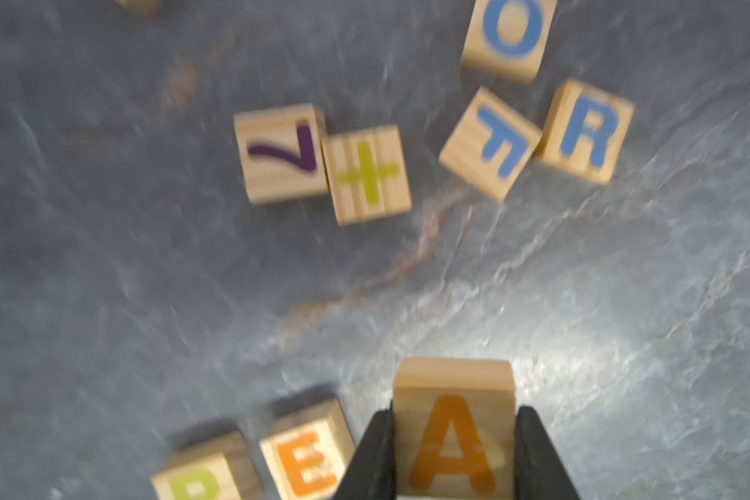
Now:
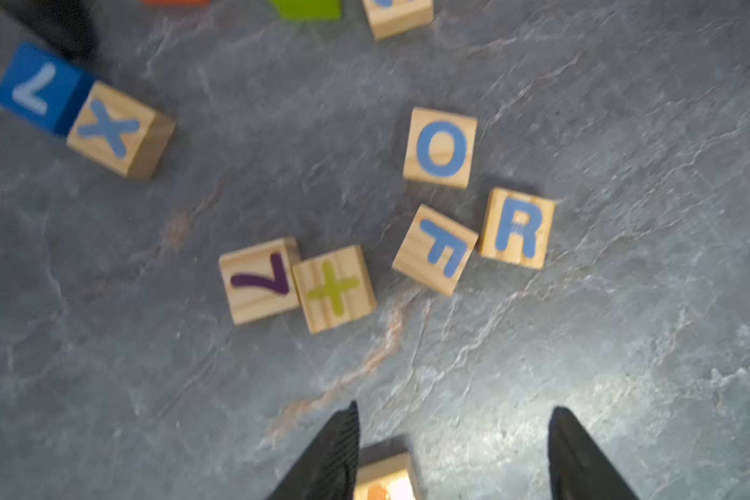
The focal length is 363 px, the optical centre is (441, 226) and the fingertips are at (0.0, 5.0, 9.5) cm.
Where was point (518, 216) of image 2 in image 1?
[590, 118]
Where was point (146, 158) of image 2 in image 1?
out of view
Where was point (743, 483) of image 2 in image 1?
out of view
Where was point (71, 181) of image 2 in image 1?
[51, 6]
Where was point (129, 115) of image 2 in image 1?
out of view
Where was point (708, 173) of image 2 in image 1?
out of view
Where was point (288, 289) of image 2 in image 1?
[315, 168]
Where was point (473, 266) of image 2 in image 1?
[526, 175]
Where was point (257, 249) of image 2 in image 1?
[281, 117]
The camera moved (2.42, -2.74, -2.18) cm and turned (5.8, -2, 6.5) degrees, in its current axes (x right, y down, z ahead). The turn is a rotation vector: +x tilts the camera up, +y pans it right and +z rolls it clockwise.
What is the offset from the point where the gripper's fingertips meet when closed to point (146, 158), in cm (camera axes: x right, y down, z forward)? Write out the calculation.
In image 1: out of view, so can't triangulate
Depth ≈ 16.5 cm
Right of the camera ≈ -13.5 cm
Down from the camera ≈ -2.9 cm
Offset = (right, down, depth) - fingertips = (-13.5, -2.9, 16.5) - (0.0, 5.0, 9.5) = (-13.5, -7.9, 7.0) cm
If I closed now, would that point be between the fingertips? no
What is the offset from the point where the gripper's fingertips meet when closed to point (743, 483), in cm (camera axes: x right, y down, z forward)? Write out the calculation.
In image 1: out of view, so can't triangulate
Depth ≈ 17.9 cm
Right of the camera ≈ 15.0 cm
Down from the camera ≈ 11.9 cm
Offset = (right, down, depth) - fingertips = (15.0, 11.9, 17.9) - (0.0, 5.0, 9.5) = (15.0, 6.9, 8.4) cm
If I closed now, would that point be between the fingertips? no
